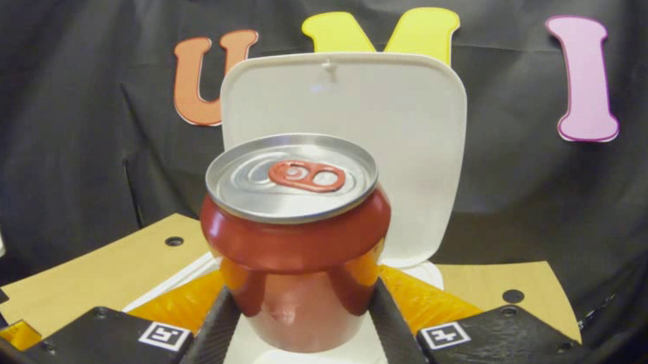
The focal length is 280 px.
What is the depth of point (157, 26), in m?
0.802
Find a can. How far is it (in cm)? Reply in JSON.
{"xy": [293, 216], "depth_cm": 7.1}
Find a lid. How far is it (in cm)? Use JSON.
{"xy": [290, 178], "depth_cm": 8.7}
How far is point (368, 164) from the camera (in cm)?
8.9
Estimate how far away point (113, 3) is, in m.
0.772
